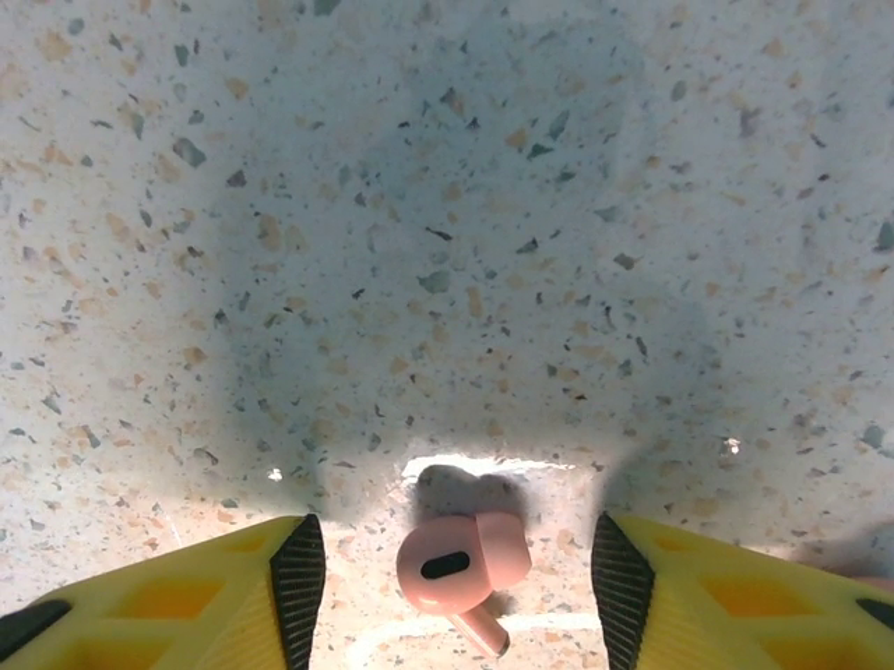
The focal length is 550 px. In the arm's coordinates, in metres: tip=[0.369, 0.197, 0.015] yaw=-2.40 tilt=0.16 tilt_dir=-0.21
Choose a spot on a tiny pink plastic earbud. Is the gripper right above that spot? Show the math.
Tiny pink plastic earbud: pixel (450, 563)
Going straight down, the gripper lands at: (457, 543)
Error right in the image ≈ -0.001 m
Error up in the image ≈ 0.002 m
Image right, in the arm's axes = (cos(yaw), sin(yaw)) = (cos(-2.40), sin(-2.40)) = (-0.737, -0.675)
Image up, in the arm's axes = (-sin(yaw), cos(yaw)) = (0.675, -0.737)
Move = error right × image right + error up × image up = -0.001 × (-0.737, -0.675) + 0.002 × (0.675, -0.737) = (0.002, -0.001) m
New position = tip + move = (0.369, 0.197) + (0.002, -0.001) = (0.371, 0.196) m
Distance to move = √(0.002² + (-0.001)²) = 0.002 m
Lined up (within 0.02 m)? 0.002 < 0.02, so yes
